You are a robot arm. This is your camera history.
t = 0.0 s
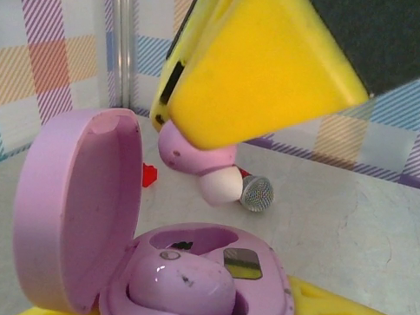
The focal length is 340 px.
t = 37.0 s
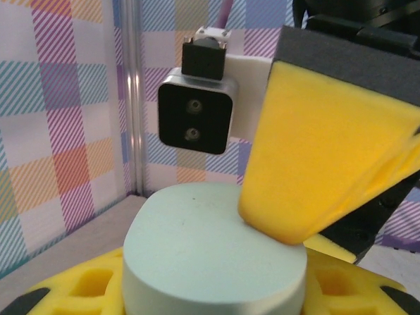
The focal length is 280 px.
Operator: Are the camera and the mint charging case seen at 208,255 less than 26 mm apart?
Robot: No
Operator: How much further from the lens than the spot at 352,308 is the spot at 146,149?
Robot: 742 mm
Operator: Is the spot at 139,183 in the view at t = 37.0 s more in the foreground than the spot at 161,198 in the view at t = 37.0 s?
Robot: No
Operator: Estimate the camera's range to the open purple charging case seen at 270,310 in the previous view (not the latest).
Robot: 60 mm
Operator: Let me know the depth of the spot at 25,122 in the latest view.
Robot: 487 mm
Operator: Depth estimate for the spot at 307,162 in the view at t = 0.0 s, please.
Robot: 659 mm
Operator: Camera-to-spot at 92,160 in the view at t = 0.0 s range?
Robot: 71 mm
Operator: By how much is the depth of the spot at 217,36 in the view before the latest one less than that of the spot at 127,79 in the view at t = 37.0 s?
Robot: 651 mm
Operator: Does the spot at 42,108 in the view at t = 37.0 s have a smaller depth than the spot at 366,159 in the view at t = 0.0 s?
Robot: Yes
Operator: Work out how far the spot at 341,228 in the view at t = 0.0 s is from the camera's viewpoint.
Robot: 481 mm
